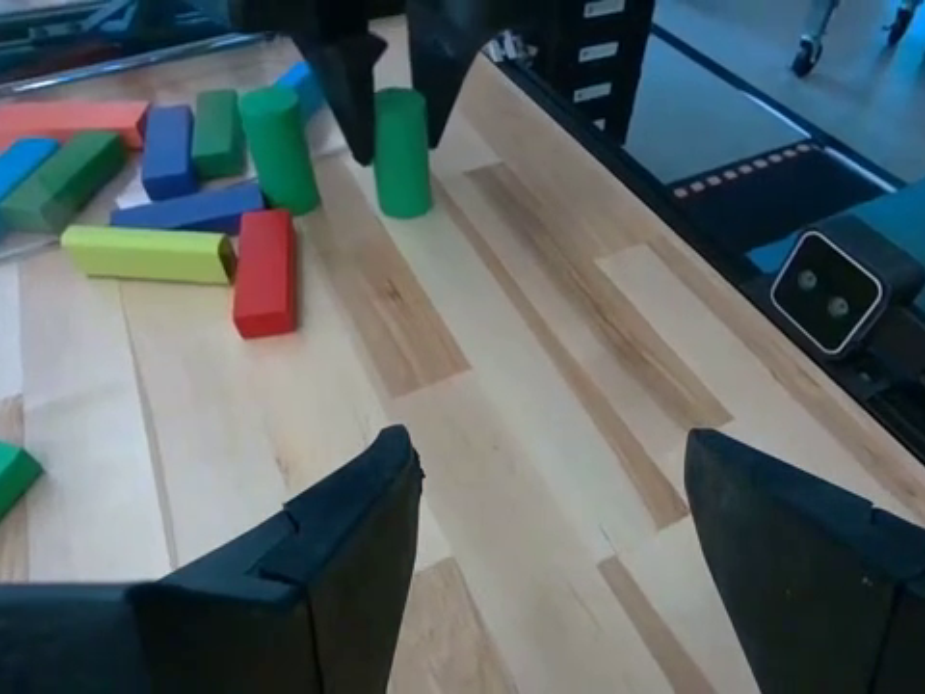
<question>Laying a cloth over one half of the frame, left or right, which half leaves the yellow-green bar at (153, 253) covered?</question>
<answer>left</answer>
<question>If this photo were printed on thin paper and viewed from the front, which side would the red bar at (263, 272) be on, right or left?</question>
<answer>left</answer>
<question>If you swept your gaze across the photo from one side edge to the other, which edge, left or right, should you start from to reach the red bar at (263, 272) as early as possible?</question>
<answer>left</answer>
